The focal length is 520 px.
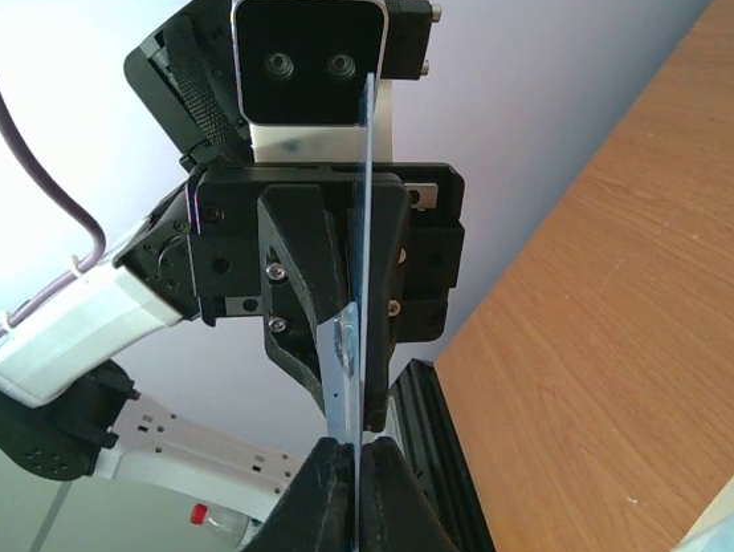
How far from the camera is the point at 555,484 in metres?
0.431

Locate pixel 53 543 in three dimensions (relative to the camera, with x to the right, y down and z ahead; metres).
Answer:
(-0.662, 0.564, 1.061)

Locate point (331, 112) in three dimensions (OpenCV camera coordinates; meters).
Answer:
(-0.011, -0.052, 0.166)

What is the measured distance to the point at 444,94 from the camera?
2.137 feet

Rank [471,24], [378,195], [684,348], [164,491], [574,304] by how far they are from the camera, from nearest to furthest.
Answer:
[378,195], [684,348], [574,304], [471,24], [164,491]

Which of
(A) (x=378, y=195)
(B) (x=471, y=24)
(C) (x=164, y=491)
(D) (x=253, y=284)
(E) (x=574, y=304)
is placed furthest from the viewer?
(C) (x=164, y=491)

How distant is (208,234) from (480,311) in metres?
0.539

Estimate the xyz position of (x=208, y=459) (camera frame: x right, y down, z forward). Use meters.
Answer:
(-0.139, 0.162, 0.450)

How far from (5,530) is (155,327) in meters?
1.054

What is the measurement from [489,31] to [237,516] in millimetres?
825

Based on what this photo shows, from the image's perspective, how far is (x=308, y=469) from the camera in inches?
3.01

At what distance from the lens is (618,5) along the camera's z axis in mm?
621

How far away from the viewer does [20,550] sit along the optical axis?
1.061 metres

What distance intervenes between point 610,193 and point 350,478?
1.813 feet

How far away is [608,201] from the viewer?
0.548 metres

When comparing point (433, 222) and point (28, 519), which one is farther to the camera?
point (28, 519)

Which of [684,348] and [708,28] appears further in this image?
[708,28]

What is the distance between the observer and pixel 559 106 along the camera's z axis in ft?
2.186

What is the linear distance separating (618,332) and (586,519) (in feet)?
0.514

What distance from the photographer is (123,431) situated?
16.92 inches

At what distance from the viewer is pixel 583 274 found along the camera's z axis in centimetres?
53.0

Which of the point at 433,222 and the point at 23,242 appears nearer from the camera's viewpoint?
the point at 433,222

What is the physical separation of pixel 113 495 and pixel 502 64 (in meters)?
1.048
